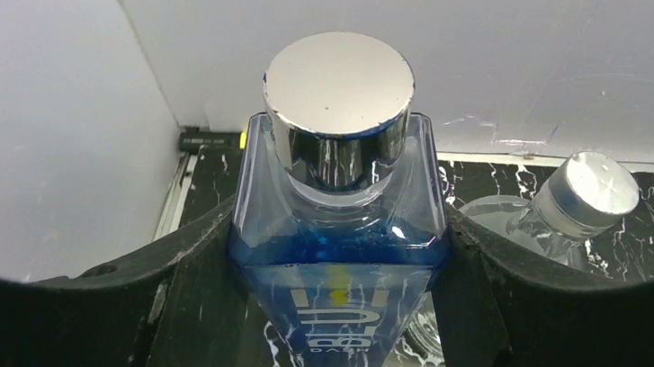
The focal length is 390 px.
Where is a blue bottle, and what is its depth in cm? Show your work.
Location: (338, 237)
Edge pixels: (236, 199), (441, 199)
Size in pixels = 441 - 236 = 205 px
Actual size ~ 5.8 cm
Distance = focal length * actual size / size in pixels = 390 * 5.8 / 205 = 11.0 cm
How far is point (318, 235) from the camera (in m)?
0.101
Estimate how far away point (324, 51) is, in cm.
9.3
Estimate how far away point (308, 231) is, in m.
0.102
